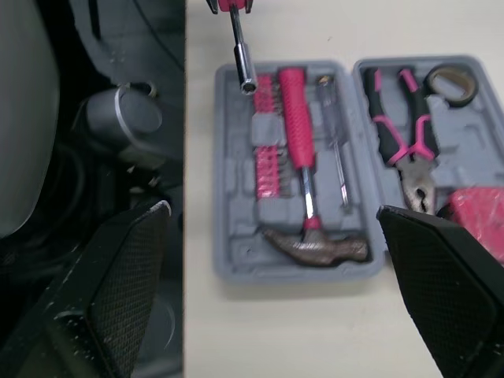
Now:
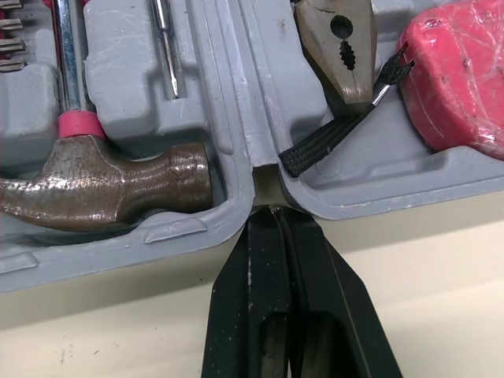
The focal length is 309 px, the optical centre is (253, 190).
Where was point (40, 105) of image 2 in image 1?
[300, 214]
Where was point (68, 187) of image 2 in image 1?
[313, 248]
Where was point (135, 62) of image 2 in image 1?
[335, 200]
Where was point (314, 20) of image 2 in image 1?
[408, 189]
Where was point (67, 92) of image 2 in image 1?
[307, 208]
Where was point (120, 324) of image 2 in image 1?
[317, 307]
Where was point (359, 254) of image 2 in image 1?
hidden
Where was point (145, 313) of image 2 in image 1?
[327, 304]
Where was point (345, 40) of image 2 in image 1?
[423, 199]
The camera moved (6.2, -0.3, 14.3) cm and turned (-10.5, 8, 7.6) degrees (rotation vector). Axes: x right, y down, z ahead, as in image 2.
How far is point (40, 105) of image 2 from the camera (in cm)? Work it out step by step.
In image 1: (300, 214)
Lens distortion: small
Without the rotation = (300, 214) rotated by (10.5, -8, -7.6) degrees = (256, 154)
Shift in x = 256 - 40 = 216 px
Pixels from centre = 256 - 253 = 3 px
Depth = (focal length × move right - pixels from centre × move ahead) / shift = (309 × 6.2 - 3 × 14.3) / 216 = (1915.8 - 42.9) / 216 = 1872.9 / 216 = 8.7 cm
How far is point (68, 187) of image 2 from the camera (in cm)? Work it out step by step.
In image 1: (313, 248)
Lens distortion: small
Without the rotation = (313, 248) rotated by (10.5, -8, -7.6) degrees = (272, 185)
Shift in x = 272 - 68 = 204 px
Pixels from centre = 272 - 253 = 19 px
Depth = (focal length × move right - pixels from centre × move ahead) / shift = (309 × 6.2 - 19 × 14.3) / 204 = (1915.8 - 271.7) / 204 = 1644.1 / 204 = 8.1 cm
